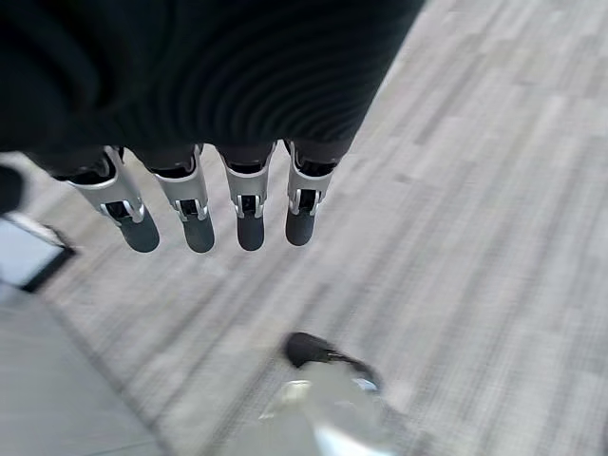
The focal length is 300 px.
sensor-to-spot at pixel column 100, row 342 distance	606 millimetres
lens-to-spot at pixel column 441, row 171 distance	661 millimetres
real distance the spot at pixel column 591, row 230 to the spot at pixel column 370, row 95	752 millimetres
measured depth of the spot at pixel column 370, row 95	64 millimetres
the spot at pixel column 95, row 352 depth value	596 millimetres
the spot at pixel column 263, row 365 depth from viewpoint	553 millimetres
